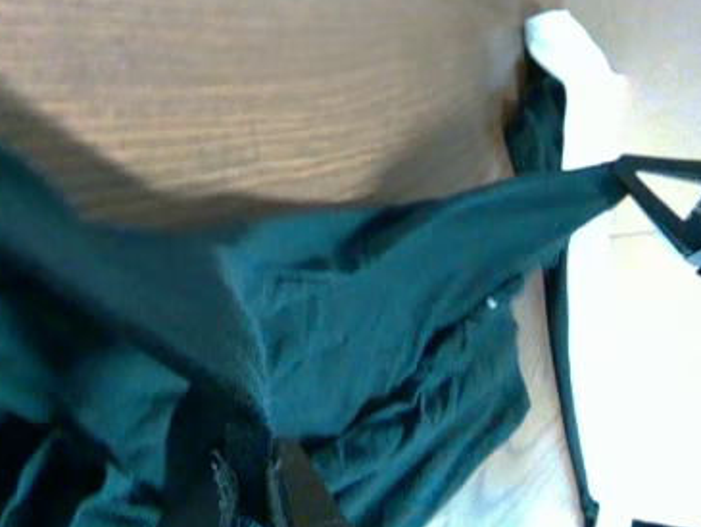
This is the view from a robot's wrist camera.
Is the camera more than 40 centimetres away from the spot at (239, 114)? no
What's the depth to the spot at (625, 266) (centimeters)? 83.9
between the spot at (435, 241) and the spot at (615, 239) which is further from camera spot at (615, 239)
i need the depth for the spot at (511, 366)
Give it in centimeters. 55.9
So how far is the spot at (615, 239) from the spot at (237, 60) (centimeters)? 67.7
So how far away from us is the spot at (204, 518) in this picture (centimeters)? 6.6
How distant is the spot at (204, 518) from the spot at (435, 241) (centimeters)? 36.3
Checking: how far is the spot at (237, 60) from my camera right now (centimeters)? 29.4
